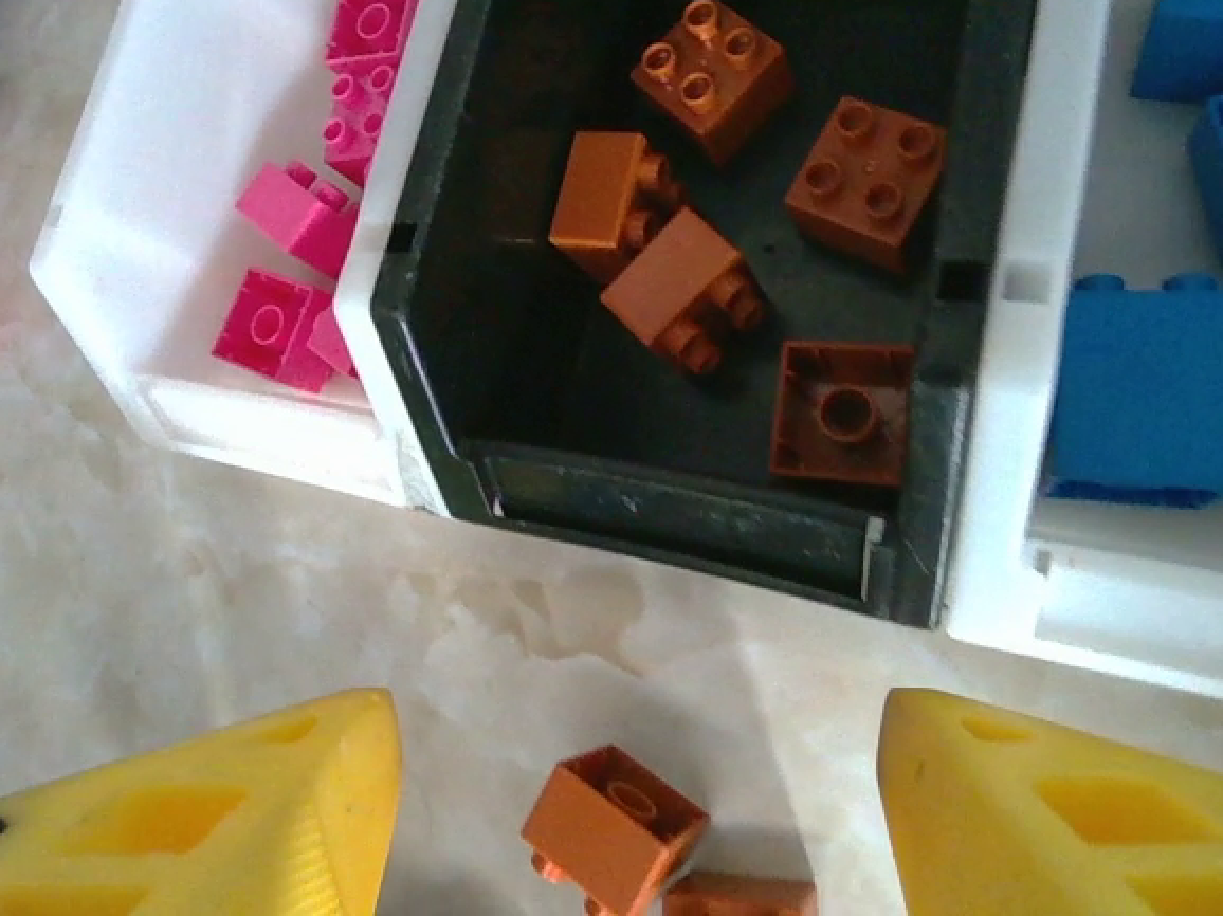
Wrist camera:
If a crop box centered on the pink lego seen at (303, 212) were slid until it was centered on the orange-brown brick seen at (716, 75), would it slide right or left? Right.
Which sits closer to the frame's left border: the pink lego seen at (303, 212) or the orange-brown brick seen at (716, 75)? The pink lego.
